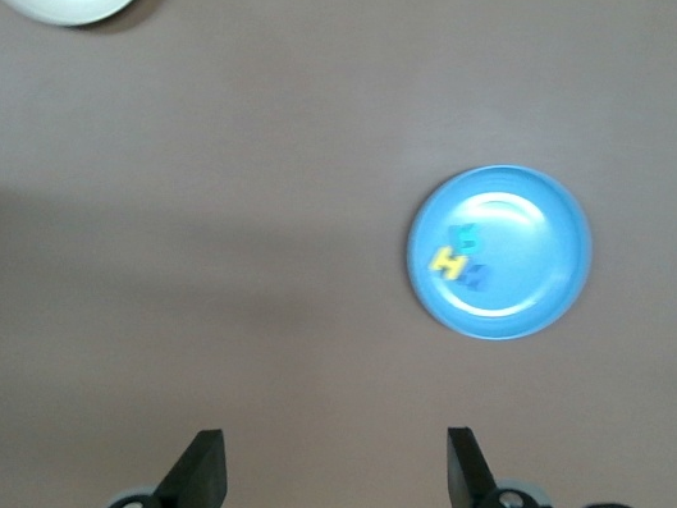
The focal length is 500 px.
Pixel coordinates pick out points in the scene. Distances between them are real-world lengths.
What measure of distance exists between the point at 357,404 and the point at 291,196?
0.26m

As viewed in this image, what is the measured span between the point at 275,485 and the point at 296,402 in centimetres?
11.7

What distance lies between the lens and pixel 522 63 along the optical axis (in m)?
0.54

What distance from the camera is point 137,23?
0.57 m

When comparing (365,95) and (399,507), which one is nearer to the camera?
(365,95)

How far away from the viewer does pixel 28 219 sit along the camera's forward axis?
23.91 inches

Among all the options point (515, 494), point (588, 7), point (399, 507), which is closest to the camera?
point (515, 494)

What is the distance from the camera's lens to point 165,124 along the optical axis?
0.58 metres

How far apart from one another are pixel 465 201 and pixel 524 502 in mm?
474

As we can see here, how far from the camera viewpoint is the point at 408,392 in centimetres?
59.5

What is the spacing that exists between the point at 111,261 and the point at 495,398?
1.607ft

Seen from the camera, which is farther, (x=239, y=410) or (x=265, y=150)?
(x=239, y=410)

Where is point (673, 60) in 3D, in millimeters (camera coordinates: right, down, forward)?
(366, -212, 519)

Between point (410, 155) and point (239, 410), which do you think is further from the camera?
point (239, 410)

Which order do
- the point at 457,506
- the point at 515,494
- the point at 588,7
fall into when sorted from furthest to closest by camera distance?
1. the point at 588,7
2. the point at 457,506
3. the point at 515,494

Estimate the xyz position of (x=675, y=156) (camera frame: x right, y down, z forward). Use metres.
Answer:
(0.378, -0.109, 0.531)

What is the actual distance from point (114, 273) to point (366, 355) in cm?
31.7

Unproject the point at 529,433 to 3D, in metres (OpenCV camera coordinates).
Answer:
(0.234, 0.220, 0.588)

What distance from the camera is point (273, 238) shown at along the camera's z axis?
1.918 feet

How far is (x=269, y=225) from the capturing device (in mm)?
583

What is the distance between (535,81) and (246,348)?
1.490 ft

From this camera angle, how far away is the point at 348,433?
1.996 feet

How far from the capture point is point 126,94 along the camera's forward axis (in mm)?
578
